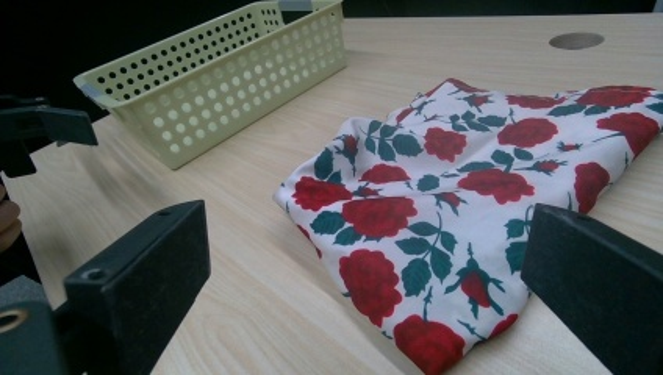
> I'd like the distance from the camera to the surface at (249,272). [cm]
around 22.7 cm
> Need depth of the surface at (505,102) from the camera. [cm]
around 26.6 cm
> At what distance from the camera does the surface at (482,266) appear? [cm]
around 16.6 cm
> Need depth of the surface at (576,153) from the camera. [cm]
around 19.6 cm
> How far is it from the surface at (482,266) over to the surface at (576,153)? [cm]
around 9.5 cm
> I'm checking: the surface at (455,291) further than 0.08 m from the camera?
yes
